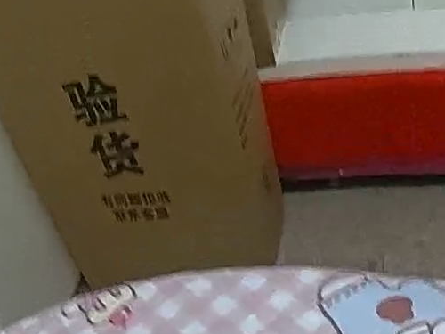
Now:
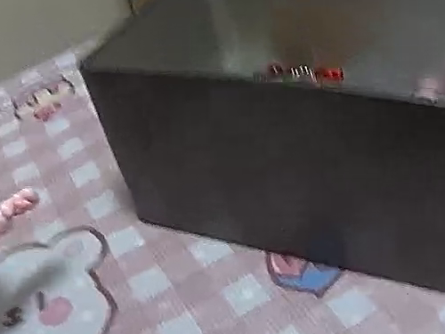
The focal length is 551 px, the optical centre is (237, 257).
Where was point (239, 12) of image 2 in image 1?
out of view
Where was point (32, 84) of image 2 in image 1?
out of view
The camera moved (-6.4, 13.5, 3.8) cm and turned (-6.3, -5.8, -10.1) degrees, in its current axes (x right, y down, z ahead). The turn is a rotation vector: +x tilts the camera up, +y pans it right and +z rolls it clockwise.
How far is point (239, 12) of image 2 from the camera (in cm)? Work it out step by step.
In image 1: out of view, so can't triangulate
Depth by eye ≈ 21.8 cm
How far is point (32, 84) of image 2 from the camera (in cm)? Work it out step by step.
In image 1: out of view, so can't triangulate
Depth by eye ≈ 29.7 cm
